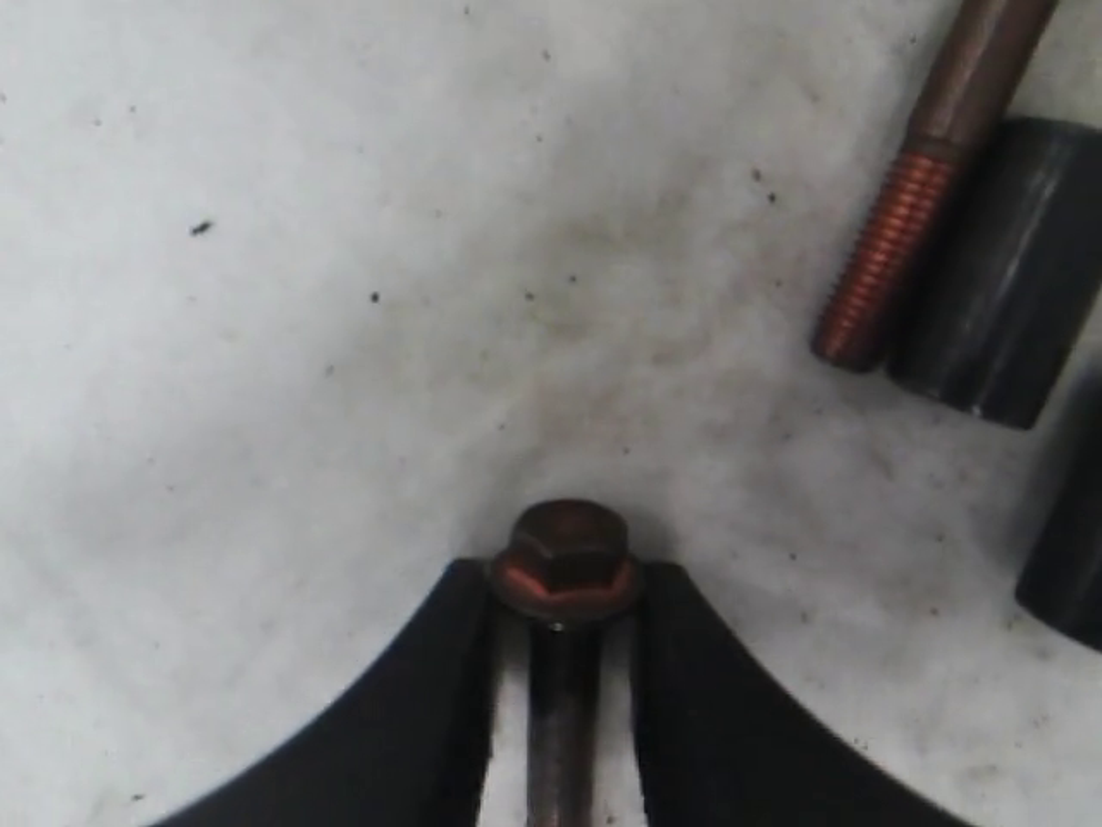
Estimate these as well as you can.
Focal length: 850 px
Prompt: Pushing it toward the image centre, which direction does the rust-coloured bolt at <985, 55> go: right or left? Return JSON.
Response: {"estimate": "left"}

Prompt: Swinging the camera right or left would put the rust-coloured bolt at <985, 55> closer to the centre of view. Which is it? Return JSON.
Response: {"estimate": "right"}

